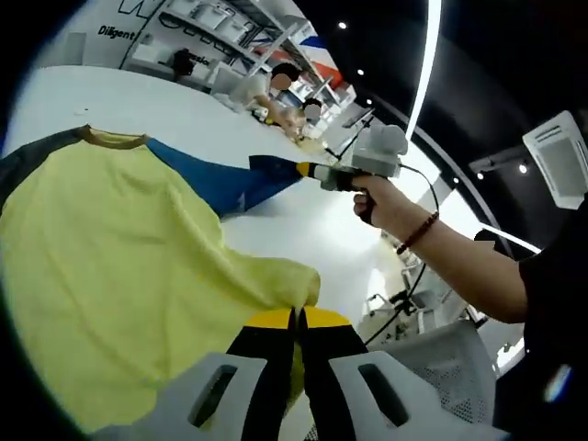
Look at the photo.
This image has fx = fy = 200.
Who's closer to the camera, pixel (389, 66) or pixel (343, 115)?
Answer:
pixel (389, 66)
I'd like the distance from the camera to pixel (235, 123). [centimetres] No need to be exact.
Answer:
70
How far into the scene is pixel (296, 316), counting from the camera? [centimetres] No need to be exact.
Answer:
11
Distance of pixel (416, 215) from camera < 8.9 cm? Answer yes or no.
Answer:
no
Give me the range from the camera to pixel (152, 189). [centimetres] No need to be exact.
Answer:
18
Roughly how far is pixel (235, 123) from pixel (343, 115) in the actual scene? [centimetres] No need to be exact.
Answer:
527
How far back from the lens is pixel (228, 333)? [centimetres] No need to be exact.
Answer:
13
